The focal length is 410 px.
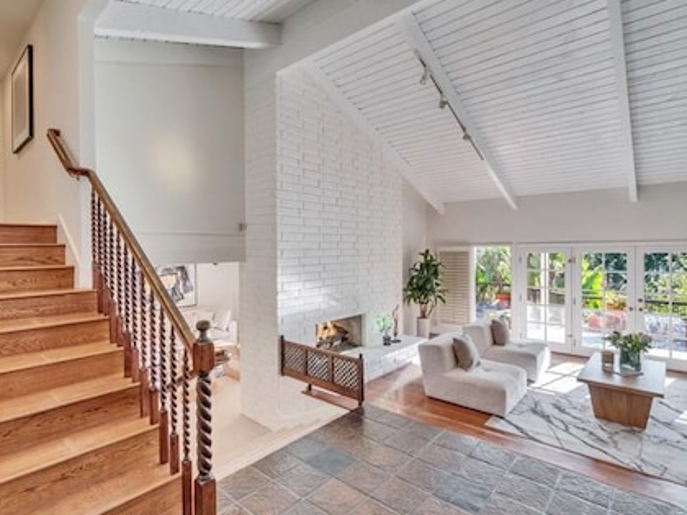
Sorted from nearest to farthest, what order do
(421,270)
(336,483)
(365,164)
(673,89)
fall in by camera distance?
(336,483), (673,89), (365,164), (421,270)

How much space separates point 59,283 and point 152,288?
1.17 metres

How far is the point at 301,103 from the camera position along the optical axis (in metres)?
4.53

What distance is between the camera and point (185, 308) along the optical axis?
7.69 metres

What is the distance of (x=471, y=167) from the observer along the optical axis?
591 centimetres

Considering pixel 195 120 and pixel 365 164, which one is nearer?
pixel 195 120

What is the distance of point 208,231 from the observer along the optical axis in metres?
4.42

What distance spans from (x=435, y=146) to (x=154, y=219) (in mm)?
3679

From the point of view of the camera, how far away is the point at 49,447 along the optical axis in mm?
1882

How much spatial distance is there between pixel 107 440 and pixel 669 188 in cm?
672

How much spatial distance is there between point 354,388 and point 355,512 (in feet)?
4.89

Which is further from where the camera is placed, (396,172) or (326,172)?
(396,172)

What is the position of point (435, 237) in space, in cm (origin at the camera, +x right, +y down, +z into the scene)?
(169, -37, 757)

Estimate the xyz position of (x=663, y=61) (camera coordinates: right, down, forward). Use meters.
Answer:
(2.78, -1.72, 3.61)

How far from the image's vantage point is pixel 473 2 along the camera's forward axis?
3.44 m

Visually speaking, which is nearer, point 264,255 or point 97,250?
point 97,250

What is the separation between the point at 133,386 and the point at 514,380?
3570 mm

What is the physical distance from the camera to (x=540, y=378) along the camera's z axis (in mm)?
5159

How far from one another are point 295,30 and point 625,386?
460cm

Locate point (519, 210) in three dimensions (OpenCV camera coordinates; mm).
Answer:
(2801, -769, 6621)

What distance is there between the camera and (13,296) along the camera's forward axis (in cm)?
235

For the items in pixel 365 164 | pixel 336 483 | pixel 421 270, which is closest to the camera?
pixel 336 483

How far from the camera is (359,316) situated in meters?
5.62
